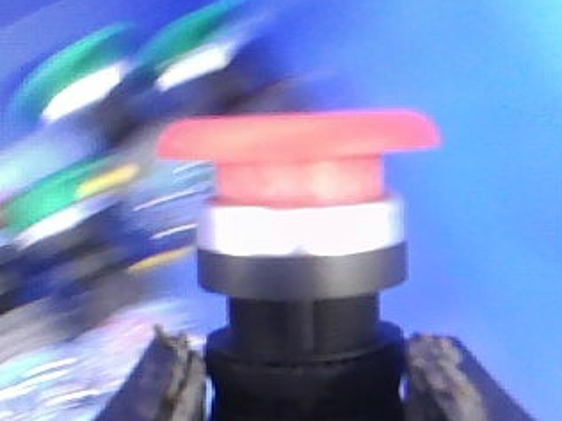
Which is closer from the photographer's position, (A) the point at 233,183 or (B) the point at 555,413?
(A) the point at 233,183

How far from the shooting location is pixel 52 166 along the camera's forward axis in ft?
0.999

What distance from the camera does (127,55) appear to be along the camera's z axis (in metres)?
0.318

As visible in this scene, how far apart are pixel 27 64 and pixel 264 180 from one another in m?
0.240

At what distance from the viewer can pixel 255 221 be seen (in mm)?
107

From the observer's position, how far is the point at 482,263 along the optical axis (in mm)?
251

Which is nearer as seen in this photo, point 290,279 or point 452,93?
point 290,279

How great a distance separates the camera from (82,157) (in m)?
0.305

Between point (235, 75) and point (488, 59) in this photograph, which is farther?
point (235, 75)

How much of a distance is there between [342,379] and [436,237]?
169mm

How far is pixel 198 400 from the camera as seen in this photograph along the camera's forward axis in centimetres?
10.0

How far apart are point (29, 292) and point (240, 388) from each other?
7.64 inches

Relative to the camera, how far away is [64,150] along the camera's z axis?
1.006 ft

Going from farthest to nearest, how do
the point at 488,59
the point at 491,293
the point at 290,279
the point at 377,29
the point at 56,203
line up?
the point at 56,203 → the point at 491,293 → the point at 377,29 → the point at 488,59 → the point at 290,279

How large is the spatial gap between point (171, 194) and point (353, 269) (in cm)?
19.6

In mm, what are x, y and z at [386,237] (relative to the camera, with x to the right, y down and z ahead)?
(13, 3, 110)

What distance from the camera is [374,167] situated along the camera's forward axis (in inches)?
4.36

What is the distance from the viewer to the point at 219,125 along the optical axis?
0.354 ft

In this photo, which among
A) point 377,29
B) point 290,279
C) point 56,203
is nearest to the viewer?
point 290,279

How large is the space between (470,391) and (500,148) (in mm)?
127

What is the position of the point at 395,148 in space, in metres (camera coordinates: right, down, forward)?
(0.014, -0.008, 0.109)

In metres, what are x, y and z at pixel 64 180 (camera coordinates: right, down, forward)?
(-0.074, -0.010, 0.301)
